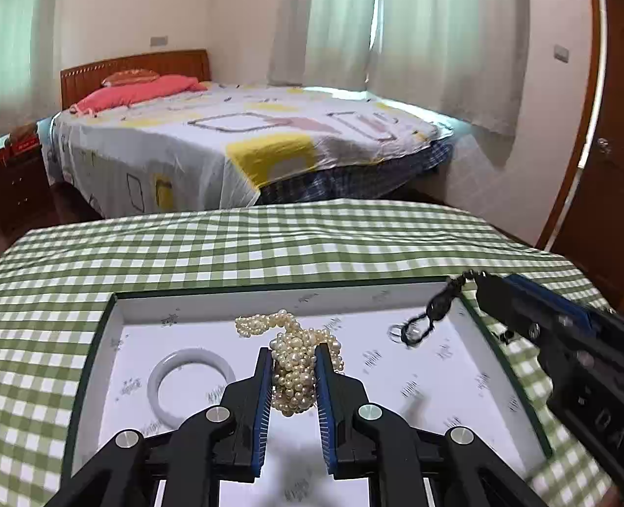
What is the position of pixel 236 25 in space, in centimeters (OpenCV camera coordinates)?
(-58.2, -193.2, 192.7)

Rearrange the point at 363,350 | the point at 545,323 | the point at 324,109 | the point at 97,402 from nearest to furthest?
the point at 545,323 < the point at 97,402 < the point at 363,350 < the point at 324,109

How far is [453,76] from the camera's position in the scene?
48.63 inches

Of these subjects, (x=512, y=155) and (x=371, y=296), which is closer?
(x=371, y=296)

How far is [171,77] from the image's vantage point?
5.653 ft

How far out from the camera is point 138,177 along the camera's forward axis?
668 millimetres

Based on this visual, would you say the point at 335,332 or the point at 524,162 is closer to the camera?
the point at 335,332

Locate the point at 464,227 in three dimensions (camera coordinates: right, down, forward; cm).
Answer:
(28.6, -5.4, 51.5)

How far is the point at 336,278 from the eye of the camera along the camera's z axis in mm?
321

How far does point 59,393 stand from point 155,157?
563mm

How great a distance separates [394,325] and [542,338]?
0.635 ft

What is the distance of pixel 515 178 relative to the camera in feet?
4.401

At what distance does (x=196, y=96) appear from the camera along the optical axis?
57.74 inches

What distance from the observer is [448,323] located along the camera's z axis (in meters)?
0.278

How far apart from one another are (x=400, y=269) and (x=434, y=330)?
0.095 meters

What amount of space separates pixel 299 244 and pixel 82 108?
76.93 inches

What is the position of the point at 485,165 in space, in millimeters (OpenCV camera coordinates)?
(962, -507, 1424)

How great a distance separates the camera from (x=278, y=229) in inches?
16.51

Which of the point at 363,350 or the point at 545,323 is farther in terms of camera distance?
the point at 363,350

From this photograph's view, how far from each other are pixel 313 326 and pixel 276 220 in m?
0.221

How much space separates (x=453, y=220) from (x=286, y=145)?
1.146ft

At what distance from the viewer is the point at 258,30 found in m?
1.847

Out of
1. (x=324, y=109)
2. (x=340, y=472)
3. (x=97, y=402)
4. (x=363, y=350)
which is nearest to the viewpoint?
(x=340, y=472)
